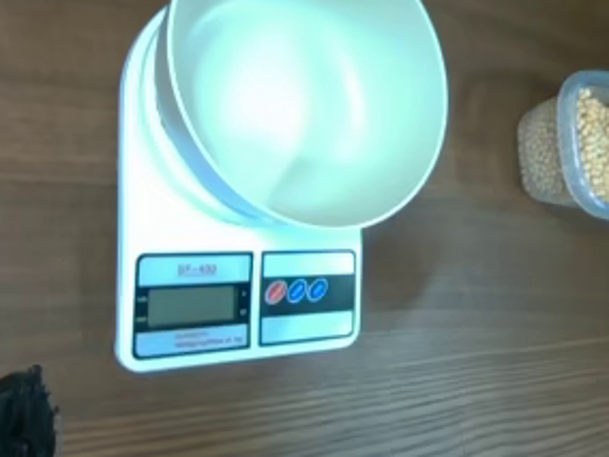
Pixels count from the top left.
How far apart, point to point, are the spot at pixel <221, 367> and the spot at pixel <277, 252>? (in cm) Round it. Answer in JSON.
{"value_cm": 7}

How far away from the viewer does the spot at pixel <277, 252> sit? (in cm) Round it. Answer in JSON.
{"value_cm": 42}

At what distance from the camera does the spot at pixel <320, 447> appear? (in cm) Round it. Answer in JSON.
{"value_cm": 45}

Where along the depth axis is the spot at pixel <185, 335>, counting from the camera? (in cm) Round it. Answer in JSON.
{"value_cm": 39}

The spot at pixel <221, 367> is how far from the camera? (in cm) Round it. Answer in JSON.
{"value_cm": 42}

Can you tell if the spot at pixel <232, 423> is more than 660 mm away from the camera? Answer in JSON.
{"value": false}

